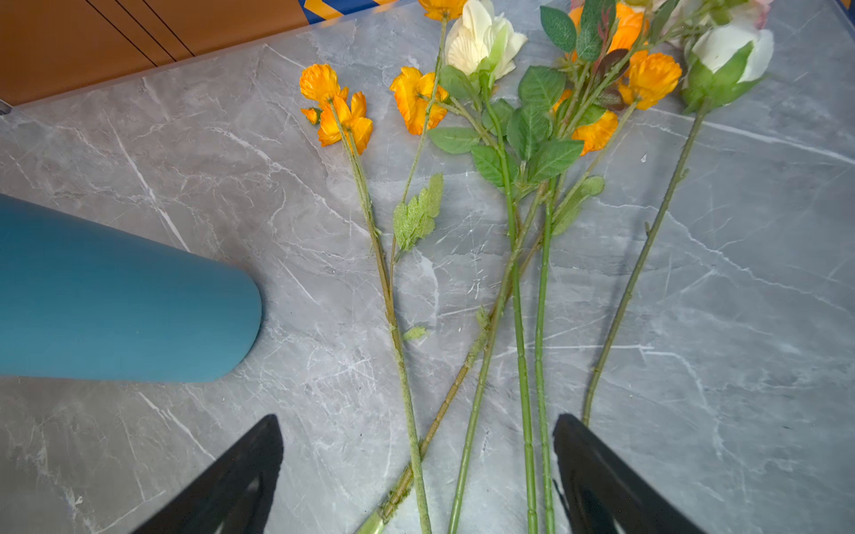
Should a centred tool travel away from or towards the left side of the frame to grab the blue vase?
towards
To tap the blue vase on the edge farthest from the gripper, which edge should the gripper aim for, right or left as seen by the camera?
left
